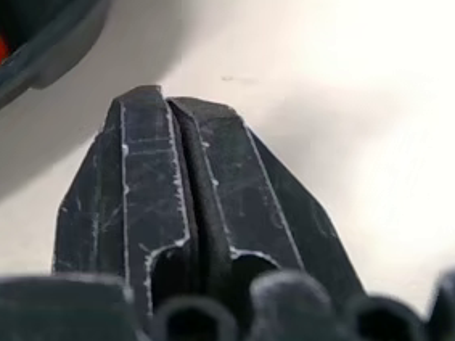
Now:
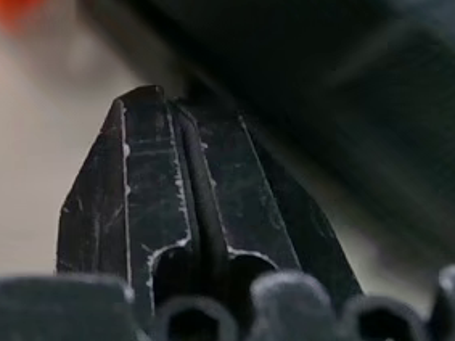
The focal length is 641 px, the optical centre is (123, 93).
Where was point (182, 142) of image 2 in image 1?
on the gripper
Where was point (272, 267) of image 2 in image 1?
on the gripper
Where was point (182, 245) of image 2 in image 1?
on the gripper
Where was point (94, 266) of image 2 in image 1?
on the gripper
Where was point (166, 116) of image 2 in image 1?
on the gripper
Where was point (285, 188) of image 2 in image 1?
on the gripper
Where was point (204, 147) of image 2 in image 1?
on the gripper
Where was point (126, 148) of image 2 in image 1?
on the gripper
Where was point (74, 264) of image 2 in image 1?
on the gripper
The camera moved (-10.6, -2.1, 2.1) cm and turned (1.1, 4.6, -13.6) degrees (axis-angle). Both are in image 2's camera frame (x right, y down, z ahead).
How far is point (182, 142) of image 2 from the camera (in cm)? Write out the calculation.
Match in image 1: it moves with the camera, so can't triangulate
Estimated depth ≈ 7.4 cm
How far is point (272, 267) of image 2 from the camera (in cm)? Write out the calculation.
Match in image 1: it moves with the camera, so can't triangulate
Estimated depth ≈ 6.0 cm
